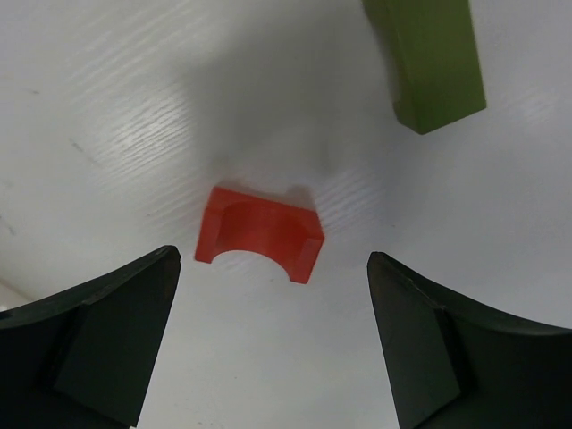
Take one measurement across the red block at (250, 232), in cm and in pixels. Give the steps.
Actual span ≈ 5.9 cm
Endpoints: (201, 222), (320, 248)
Span in the image = √((320 − 201)² + (248 − 222)²) = 122 px
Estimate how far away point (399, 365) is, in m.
0.109
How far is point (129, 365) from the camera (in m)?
0.106
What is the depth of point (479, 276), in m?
0.224
